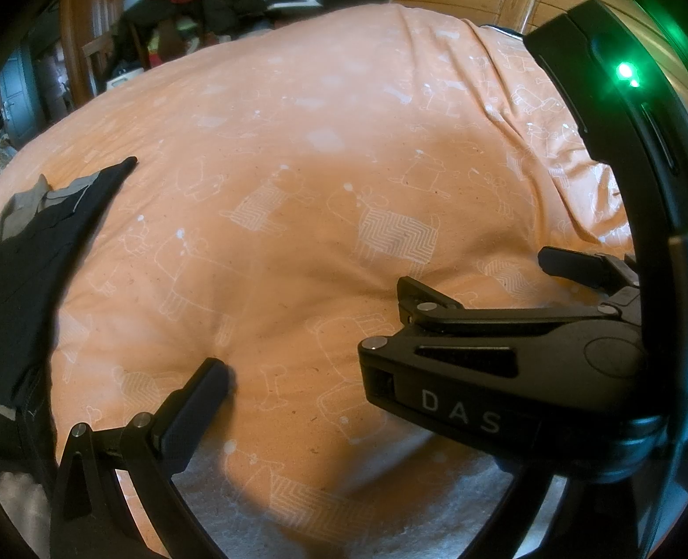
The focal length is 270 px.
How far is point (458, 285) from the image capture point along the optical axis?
130mm

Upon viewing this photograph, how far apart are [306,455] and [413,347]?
0.179 ft

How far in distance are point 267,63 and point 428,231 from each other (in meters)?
0.40

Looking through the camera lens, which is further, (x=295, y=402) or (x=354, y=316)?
(x=354, y=316)

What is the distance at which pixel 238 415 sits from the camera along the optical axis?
3.38 inches

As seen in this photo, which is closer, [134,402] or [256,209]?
[134,402]

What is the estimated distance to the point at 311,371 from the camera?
0.326 ft

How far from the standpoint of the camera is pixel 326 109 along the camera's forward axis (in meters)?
0.22

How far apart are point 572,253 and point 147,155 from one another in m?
0.35

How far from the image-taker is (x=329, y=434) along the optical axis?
0.09 m

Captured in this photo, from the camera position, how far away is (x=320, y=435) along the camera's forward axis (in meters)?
0.08

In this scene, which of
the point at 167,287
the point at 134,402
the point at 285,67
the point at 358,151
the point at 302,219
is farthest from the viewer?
the point at 285,67

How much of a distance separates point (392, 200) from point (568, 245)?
0.468ft

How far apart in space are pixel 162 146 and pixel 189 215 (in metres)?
0.14

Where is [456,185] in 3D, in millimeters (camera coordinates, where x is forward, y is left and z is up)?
(161, -75, 63)

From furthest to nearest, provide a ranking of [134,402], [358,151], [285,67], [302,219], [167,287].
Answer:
[285,67]
[358,151]
[302,219]
[167,287]
[134,402]

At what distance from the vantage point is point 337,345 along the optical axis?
0.11m

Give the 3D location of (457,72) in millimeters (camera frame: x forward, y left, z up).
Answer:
(252, -147, 270)

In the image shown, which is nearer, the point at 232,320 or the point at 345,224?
the point at 232,320

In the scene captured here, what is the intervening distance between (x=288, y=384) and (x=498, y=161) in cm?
22.3

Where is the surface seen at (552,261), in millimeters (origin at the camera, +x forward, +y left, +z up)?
(128, -126, 12)

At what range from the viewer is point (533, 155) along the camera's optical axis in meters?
0.18

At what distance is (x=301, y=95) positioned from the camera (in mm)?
240
